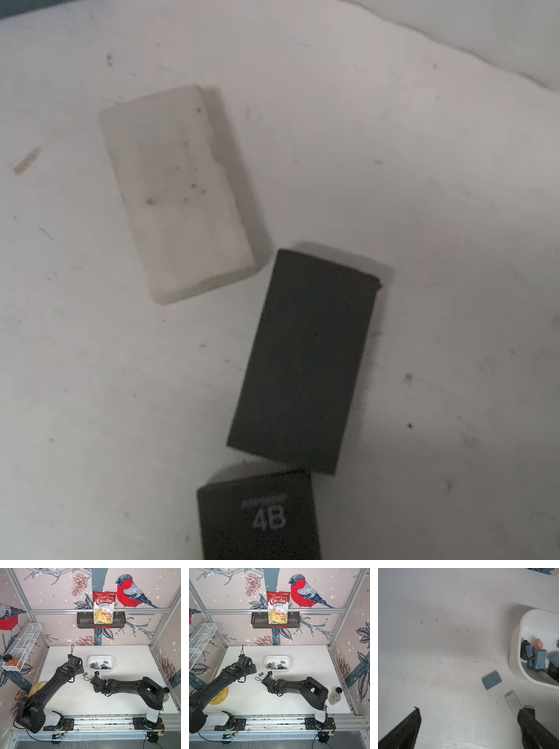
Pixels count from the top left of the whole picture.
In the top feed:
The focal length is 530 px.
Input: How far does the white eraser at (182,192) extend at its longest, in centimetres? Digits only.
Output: 4.6
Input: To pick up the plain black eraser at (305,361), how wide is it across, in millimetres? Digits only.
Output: 25
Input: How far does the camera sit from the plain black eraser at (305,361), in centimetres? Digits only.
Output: 12.0
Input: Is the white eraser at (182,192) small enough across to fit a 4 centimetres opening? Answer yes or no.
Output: Yes.
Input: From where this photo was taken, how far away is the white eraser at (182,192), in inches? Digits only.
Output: 4.8
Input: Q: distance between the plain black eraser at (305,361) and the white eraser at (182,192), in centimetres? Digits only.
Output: 4.7
